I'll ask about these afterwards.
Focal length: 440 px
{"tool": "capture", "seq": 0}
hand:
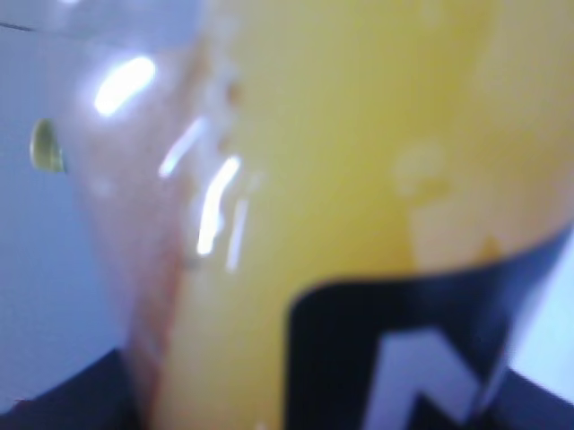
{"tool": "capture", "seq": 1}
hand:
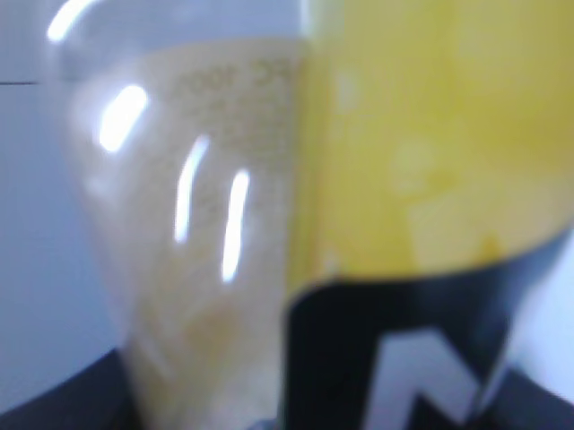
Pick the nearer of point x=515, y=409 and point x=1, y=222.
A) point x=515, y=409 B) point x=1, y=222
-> A) point x=515, y=409
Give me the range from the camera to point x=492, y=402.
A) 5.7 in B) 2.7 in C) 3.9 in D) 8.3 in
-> B) 2.7 in
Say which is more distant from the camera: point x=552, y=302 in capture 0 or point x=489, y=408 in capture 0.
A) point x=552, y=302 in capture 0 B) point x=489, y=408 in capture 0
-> A) point x=552, y=302 in capture 0
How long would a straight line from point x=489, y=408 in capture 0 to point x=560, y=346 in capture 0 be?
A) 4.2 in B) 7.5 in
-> A) 4.2 in
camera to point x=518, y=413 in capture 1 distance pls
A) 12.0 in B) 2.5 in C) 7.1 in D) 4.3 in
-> B) 2.5 in
